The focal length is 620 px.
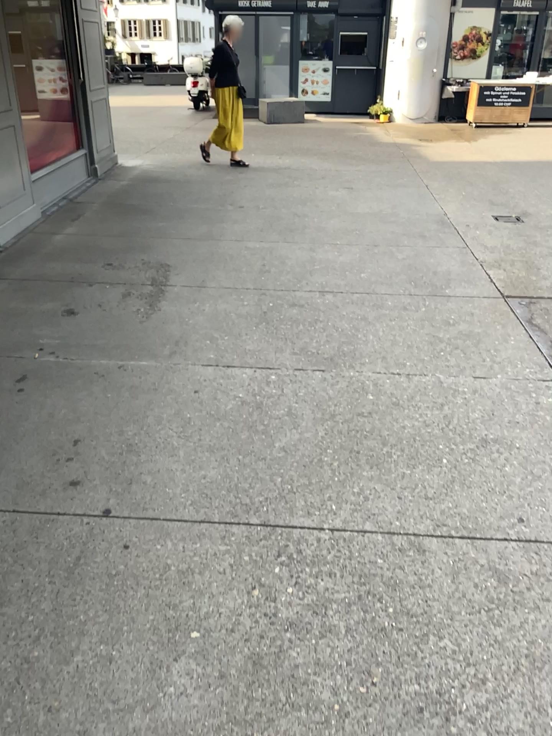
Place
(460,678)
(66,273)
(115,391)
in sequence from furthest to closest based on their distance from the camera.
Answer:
(66,273) > (115,391) > (460,678)

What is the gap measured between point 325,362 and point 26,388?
1.43m

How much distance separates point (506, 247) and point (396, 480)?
3124mm

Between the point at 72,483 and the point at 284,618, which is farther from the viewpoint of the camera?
the point at 72,483

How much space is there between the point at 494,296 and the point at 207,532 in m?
2.74

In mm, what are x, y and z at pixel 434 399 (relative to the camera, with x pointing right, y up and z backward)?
(724, -180, -2801)

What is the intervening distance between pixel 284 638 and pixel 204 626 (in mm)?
223

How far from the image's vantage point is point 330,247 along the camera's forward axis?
4852 mm

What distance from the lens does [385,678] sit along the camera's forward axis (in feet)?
5.13

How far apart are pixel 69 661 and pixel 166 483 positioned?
74cm

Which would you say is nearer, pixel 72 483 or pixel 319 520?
pixel 319 520

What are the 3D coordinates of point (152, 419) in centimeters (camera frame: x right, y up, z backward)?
(-52, -25, -261)

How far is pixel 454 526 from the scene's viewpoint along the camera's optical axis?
2.06m

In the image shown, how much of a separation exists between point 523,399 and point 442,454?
0.64 m

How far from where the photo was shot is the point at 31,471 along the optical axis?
229cm

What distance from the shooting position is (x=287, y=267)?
4.41 metres

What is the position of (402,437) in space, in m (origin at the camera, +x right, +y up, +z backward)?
(0.52, -0.32, -2.53)

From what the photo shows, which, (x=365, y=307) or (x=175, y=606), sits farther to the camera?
(x=365, y=307)

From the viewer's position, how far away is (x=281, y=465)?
7.71 ft

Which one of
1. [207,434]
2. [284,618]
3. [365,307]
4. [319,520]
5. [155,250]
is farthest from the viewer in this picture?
[155,250]

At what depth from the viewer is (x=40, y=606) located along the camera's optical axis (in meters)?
1.74

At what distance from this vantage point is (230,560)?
1906 mm

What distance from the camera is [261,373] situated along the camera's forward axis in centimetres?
300
